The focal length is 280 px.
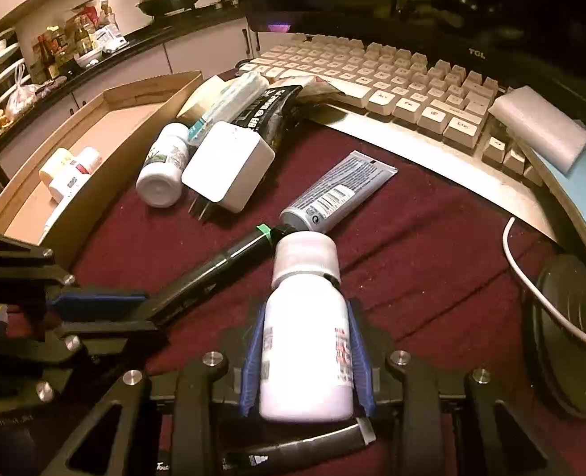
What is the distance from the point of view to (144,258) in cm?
16.0

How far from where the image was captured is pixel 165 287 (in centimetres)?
13.2

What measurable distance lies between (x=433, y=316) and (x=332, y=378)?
70mm

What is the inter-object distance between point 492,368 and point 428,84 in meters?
0.24

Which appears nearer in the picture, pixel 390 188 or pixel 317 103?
pixel 390 188

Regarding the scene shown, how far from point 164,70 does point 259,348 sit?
111.1 cm

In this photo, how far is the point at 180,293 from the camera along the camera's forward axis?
0.426 feet

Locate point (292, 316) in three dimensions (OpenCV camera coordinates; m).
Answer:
(0.000, 0.028, 0.096)

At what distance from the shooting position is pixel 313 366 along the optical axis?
81mm

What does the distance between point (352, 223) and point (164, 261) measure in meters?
0.12

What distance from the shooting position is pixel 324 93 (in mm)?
208

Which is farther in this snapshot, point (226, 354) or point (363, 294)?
point (363, 294)

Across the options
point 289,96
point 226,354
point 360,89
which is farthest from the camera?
point 360,89

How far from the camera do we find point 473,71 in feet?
0.67

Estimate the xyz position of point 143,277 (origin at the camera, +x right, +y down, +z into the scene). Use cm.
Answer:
(-9.3, 2.4, 15.2)

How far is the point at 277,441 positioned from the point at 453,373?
0.07 metres

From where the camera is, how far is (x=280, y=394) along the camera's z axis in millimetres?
76

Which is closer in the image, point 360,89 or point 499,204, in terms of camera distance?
point 499,204

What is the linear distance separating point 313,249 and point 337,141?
0.13 m

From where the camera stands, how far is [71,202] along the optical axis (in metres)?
0.15

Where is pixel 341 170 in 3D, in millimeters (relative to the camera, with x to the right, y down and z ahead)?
(32, -45, 178)

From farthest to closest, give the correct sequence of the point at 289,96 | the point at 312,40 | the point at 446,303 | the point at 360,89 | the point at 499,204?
the point at 312,40, the point at 360,89, the point at 289,96, the point at 499,204, the point at 446,303

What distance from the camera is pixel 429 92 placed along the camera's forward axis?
0.20 metres
